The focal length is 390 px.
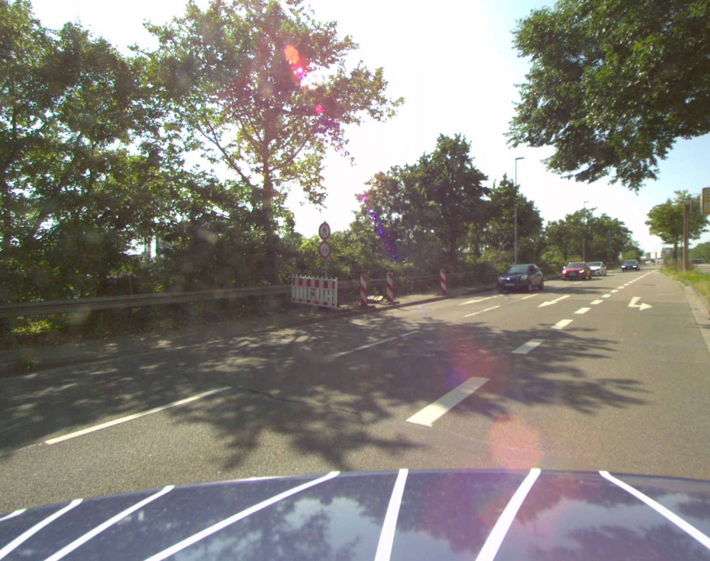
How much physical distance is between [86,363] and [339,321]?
639 cm

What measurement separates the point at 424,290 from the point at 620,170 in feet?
34.3

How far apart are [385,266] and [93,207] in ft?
41.2

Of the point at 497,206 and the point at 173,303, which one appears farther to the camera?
the point at 497,206

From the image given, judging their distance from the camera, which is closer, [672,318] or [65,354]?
[65,354]

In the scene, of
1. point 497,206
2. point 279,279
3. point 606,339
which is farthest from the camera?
point 497,206

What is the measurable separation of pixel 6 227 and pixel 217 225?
15.1ft

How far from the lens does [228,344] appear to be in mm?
9639

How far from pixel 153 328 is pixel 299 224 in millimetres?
10796

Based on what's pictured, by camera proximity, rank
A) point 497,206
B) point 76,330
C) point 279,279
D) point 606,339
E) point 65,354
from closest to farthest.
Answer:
1. point 606,339
2. point 65,354
3. point 76,330
4. point 279,279
5. point 497,206

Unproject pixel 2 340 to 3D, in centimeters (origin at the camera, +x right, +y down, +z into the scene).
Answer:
(-717, 122, 913)

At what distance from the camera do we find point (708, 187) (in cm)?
2817

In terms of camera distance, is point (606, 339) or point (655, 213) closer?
point (606, 339)

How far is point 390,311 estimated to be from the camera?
1460 cm

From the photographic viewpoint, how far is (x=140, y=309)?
427 inches

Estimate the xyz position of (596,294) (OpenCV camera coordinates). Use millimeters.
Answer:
(11988, 659, 17851)

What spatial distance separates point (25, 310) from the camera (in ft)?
30.2

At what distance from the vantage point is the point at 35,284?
9.62 metres

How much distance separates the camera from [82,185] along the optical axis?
12.4 meters

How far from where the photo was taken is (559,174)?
42.7ft

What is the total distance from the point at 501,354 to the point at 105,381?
21.8 ft

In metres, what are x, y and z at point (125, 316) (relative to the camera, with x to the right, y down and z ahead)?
(-5.65, 0.90, 10.70)

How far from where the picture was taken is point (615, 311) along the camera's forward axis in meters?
11.8
